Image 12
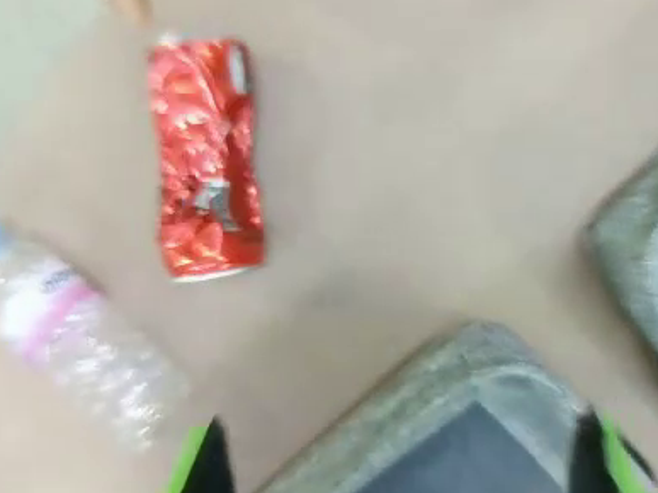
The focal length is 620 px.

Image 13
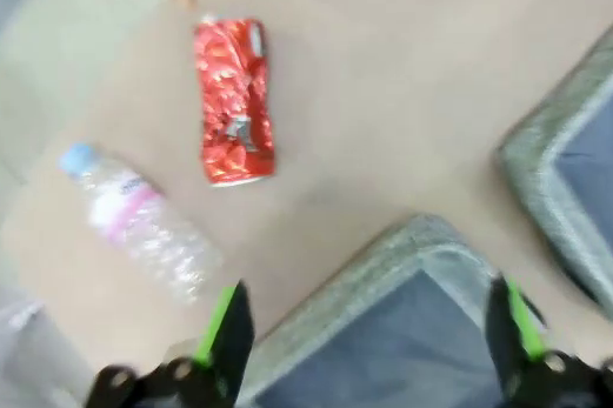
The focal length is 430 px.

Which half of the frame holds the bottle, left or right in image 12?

Left

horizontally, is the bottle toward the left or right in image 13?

Left

